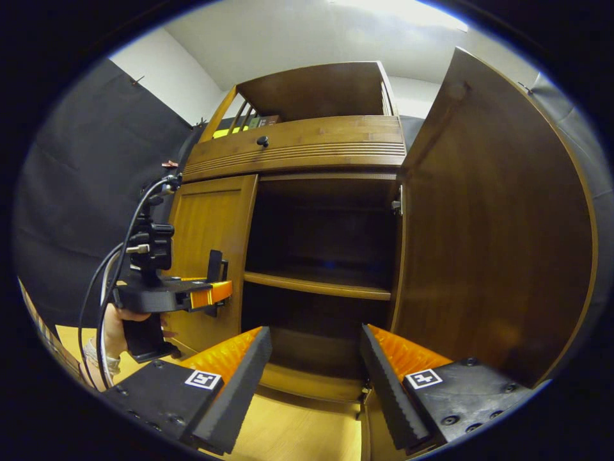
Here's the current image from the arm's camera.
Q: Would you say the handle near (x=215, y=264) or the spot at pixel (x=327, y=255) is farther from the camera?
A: The spot at pixel (x=327, y=255).
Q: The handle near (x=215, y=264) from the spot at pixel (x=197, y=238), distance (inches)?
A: 4.6 inches.
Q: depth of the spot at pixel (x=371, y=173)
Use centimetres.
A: 33.3 centimetres.
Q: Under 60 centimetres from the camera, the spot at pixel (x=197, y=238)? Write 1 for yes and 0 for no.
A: 1
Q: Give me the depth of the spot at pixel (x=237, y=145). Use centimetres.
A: 44.2 centimetres.
